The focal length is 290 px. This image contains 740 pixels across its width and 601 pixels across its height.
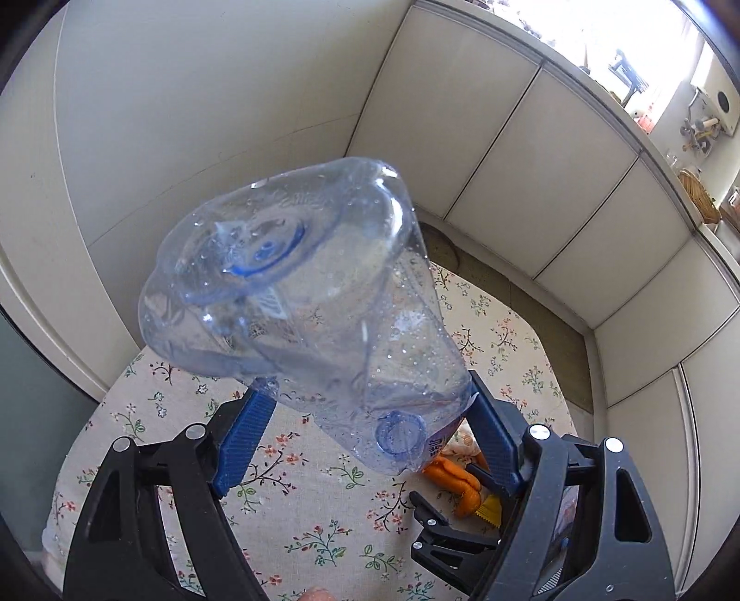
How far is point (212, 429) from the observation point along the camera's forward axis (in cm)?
7.3

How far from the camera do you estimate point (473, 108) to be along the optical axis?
2.073 feet

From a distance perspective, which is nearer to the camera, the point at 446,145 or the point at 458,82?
the point at 458,82

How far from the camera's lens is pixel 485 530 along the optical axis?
224mm

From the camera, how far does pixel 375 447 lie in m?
0.103

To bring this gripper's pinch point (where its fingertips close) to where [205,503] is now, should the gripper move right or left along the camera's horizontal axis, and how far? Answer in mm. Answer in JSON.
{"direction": "left", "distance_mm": 38}

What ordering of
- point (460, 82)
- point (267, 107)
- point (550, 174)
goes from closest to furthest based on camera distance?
point (267, 107)
point (460, 82)
point (550, 174)

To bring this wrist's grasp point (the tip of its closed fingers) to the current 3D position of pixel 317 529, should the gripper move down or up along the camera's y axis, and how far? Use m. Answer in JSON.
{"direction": "down", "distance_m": 0.167}

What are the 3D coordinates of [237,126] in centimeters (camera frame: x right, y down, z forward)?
(-20.5, -27.2, 34.8)

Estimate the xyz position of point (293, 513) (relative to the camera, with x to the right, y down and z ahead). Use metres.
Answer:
(-0.068, 0.186, 0.194)

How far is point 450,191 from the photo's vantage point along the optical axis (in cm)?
84.2

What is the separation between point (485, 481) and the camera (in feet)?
0.760

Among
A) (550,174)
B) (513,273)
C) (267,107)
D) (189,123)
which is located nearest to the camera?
(189,123)

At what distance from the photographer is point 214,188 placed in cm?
38.8

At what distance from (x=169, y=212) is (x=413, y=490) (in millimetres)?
459

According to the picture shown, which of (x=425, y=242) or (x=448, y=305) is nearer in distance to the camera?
(x=448, y=305)

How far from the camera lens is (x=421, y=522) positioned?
7.60 inches

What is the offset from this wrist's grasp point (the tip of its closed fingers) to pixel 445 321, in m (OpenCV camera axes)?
(0.101, -0.009, 0.249)

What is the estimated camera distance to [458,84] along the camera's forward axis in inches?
23.44

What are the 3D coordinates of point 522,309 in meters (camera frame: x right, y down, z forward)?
(0.548, 0.025, 0.931)

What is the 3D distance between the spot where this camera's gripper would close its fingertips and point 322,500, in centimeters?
17.1

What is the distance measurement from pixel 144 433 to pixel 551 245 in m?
1.077

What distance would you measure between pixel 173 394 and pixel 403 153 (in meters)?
0.862

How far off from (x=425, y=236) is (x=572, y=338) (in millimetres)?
746

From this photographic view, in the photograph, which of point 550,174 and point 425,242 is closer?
point 550,174

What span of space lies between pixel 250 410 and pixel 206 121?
1.269ft

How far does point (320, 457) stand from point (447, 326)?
235 mm
